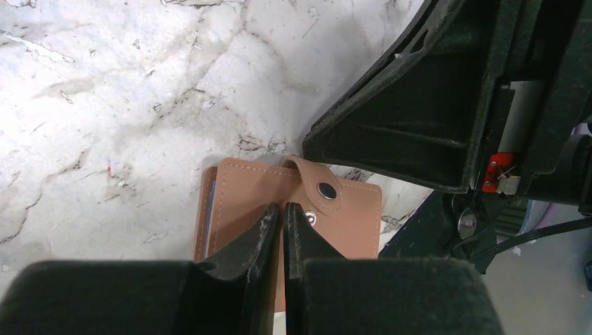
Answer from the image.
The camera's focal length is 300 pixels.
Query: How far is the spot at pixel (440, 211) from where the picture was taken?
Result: The camera is 261 mm from the spot at pixel (440, 211).
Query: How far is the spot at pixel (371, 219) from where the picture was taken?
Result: The camera is 183 mm from the spot at pixel (371, 219).
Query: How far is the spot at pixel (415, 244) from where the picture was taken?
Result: The camera is 247 mm from the spot at pixel (415, 244).
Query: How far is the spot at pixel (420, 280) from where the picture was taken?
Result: The camera is 33 mm from the spot at pixel (420, 280).
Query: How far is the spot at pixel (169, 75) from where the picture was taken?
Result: The camera is 135 mm from the spot at pixel (169, 75).
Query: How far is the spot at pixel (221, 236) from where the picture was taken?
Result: The camera is 137 mm from the spot at pixel (221, 236).
